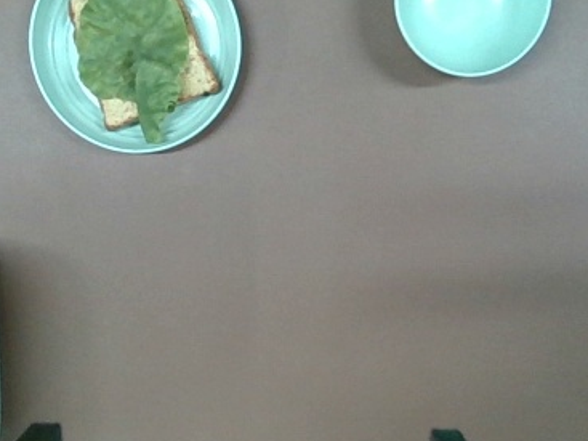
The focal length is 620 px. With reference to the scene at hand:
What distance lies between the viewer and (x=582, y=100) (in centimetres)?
60.2

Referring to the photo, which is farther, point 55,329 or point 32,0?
point 55,329

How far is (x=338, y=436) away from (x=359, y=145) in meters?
0.306

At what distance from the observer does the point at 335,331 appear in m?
0.637

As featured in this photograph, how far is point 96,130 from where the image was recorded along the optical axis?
23.51 inches

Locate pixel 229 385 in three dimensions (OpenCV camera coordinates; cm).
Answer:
(-6.7, 17.3, 64.8)

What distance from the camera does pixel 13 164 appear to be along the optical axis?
0.619 m

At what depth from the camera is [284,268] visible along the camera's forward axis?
0.629 metres

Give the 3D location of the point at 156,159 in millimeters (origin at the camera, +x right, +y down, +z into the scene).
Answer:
(-137, -60, 616)

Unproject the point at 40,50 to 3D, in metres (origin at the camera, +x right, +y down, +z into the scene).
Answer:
(-0.239, -0.160, 0.581)

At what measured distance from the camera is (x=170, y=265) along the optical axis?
63.1cm

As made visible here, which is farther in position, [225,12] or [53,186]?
[53,186]

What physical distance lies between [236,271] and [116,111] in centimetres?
19.5

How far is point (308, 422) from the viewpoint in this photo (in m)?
0.652

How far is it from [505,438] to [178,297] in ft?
1.224

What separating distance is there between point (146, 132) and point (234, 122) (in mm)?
86

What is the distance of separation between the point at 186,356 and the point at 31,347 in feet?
0.541

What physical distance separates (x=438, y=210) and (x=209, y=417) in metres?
0.321

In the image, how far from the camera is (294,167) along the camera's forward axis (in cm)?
61.4

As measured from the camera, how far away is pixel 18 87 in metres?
0.608
